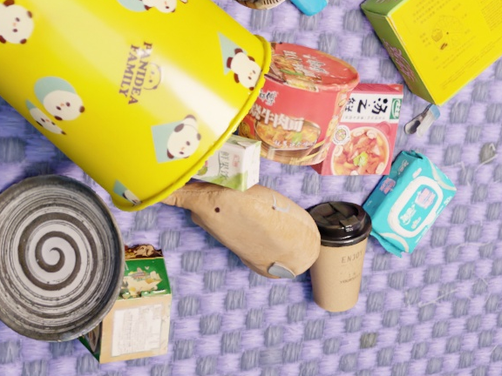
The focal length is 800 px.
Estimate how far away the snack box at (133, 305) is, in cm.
92.2
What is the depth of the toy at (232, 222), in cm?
94.1
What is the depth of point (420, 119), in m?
1.07
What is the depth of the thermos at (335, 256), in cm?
104.3
